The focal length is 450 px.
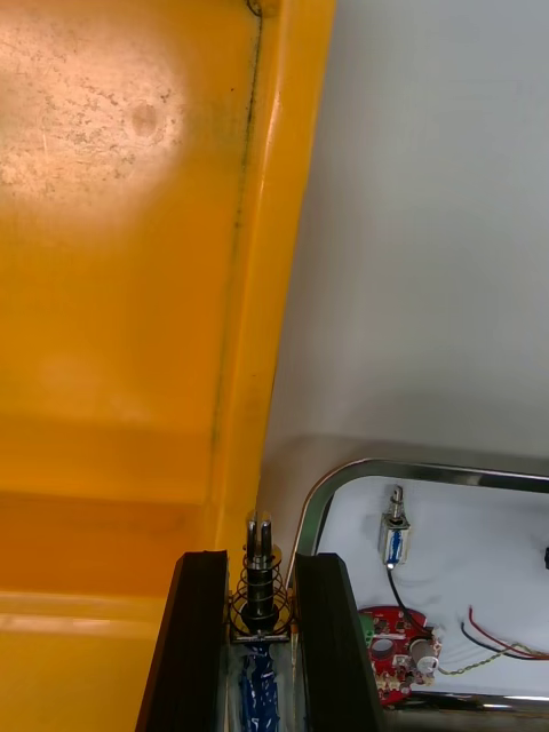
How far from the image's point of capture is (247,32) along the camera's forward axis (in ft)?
0.636

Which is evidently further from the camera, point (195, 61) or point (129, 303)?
point (129, 303)

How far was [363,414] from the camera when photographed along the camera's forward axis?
26.7 centimetres

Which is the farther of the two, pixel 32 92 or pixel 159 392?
pixel 159 392

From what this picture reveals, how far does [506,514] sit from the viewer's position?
300mm

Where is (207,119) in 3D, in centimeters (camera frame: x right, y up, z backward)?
(-2.6, 10.8, -20.5)

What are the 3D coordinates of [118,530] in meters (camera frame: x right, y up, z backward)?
(-0.085, -0.102, -0.261)

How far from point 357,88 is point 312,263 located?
0.083 meters

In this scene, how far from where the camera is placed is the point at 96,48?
193mm

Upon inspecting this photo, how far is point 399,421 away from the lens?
0.270 m

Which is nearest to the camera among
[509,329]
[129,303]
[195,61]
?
[195,61]

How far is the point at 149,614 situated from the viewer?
0.223m

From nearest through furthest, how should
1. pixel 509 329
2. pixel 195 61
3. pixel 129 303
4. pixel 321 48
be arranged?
pixel 321 48
pixel 195 61
pixel 129 303
pixel 509 329

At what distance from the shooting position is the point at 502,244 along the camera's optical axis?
0.237 m

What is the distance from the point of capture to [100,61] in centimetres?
19.5

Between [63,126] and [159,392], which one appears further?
[159,392]

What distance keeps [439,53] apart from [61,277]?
21.0cm

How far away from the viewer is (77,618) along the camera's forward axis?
0.222 m

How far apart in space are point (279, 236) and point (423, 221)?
0.107 metres

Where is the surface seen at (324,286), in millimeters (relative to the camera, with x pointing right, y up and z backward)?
(32, 36, -239)

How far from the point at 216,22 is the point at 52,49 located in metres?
0.072

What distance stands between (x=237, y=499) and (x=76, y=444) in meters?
0.116

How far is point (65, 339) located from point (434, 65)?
0.225 meters
